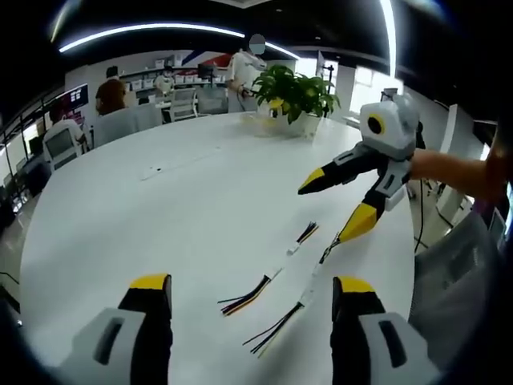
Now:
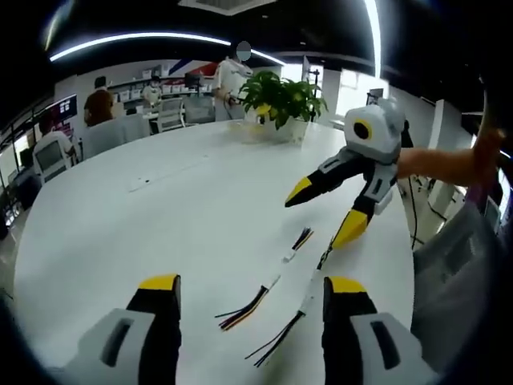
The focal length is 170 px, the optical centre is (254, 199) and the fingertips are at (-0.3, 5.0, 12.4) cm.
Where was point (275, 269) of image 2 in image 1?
[278, 260]
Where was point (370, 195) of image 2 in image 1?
[382, 190]
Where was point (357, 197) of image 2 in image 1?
[368, 191]
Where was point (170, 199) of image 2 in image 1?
[181, 188]
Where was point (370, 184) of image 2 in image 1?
[382, 179]
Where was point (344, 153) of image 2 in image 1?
[359, 148]
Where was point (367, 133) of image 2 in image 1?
[380, 128]
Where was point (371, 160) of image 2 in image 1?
[385, 157]
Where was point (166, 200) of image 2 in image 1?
[177, 190]
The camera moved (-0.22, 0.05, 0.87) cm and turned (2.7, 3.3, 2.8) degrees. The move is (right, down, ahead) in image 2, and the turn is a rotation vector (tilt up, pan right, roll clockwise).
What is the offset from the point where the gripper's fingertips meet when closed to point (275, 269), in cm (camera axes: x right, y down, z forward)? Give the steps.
In image 1: (278, 260)
Lens distortion: small
With the camera's turn undone = (278, 260) rotated by (-2.7, -3.3, -2.8) degrees = (272, 268)
Shift in x = 272 − 275 = -3 px, too small to triangulate
Depth by eye ≈ 20.2 cm
Right of the camera ≈ 2.6 cm
Down from the camera ≈ 8.8 cm
From the fingertips = (right, down, depth) − fingertips = (2.6, 8.8, 20.2) − (-0.3, 5.0, 12.4) = (2.9, 3.8, 7.8) cm
Is that point where the fingertips would close? no
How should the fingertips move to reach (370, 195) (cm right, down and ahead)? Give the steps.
In image 1: (382, 190)
Lens distortion: too large to triangulate
Depth by eye ≈ 16.1 cm
Right of the camera ≈ 13.3 cm
Down from the camera ≈ -0.5 cm
From the fingertips = (right, down, depth) − fingertips = (13.3, -0.5, 16.1) − (-0.3, 5.0, 12.4) = (13.6, -5.5, 3.7) cm
Is that point where the fingertips would close? no
